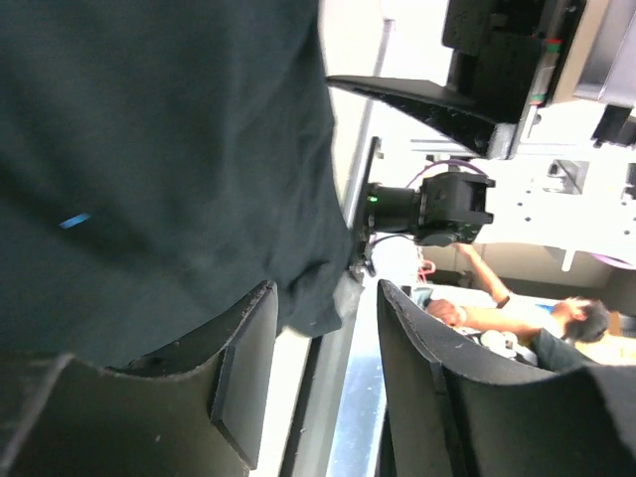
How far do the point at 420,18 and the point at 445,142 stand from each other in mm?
270

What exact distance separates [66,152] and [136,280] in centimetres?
6.1

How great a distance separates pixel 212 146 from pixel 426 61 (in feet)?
1.966

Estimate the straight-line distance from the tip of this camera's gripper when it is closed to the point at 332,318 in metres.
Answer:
0.249

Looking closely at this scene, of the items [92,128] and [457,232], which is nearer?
[92,128]

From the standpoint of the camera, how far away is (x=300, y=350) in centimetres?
36.6

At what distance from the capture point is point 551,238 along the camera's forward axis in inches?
17.60

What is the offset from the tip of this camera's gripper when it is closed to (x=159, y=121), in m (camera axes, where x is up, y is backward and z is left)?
(0.065, -0.002, 0.065)

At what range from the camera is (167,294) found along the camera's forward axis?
177 millimetres

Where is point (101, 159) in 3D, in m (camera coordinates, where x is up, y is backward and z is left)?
(0.027, -0.129, 0.074)

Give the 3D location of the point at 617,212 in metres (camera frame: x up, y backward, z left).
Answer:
(0.030, -0.431, -0.331)

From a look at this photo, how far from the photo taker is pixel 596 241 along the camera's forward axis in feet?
1.423

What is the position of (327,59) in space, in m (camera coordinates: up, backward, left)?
(0.161, -0.345, -0.004)

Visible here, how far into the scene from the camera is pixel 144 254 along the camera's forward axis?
6.32 inches

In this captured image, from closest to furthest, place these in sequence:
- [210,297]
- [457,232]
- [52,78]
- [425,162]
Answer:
[52,78] < [210,297] < [457,232] < [425,162]

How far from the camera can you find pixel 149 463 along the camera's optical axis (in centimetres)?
5.4

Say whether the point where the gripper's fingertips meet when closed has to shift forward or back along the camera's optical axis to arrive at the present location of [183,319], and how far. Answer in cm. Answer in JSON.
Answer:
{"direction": "forward", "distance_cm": 4.1}

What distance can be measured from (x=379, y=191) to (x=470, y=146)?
11.22 inches

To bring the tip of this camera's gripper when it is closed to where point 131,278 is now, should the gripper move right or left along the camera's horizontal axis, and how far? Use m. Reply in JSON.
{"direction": "left", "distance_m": 0.079}

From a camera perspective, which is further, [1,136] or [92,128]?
[92,128]

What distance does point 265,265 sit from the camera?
259 millimetres

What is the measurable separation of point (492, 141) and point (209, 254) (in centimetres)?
16.1

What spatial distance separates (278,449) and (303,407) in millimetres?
59

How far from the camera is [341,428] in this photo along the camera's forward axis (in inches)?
20.68

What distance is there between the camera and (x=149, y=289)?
167 millimetres

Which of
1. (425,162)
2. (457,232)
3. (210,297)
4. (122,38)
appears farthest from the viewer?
(425,162)

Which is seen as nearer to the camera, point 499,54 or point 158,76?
point 158,76
